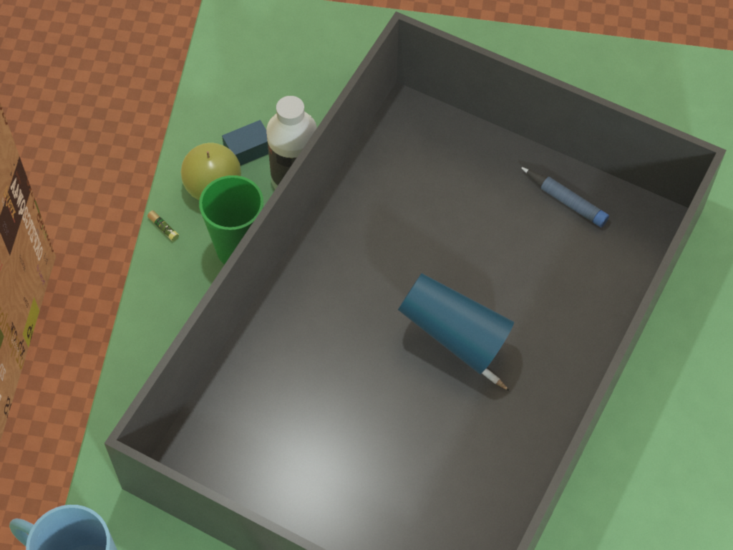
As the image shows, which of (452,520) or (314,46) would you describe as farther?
(314,46)

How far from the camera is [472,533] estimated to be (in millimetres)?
1458

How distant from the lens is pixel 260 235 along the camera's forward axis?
4.966 feet

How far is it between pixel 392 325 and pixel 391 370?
0.054m

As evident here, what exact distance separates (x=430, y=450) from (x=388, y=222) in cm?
28.1

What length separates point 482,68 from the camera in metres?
1.632

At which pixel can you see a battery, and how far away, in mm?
(163, 225), 1627 mm

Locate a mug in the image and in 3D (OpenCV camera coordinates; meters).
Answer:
[64,531], at (-0.293, 0.248, 1.402)

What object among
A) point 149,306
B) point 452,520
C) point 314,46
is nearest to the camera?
point 452,520

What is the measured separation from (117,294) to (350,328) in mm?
1006

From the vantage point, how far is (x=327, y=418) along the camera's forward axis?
1.520 m

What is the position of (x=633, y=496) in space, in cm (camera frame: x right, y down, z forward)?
(27.4, 22.7, 148.2)

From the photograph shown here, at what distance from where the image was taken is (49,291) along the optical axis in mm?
2492

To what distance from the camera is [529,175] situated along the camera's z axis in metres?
1.661

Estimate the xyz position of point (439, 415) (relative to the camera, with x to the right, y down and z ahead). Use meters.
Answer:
(0.077, 0.147, 1.522)

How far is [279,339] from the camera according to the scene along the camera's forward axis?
156.5cm

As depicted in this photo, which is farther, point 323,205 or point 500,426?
point 323,205

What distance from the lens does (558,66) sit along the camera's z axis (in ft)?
5.749

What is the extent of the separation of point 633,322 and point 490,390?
180mm
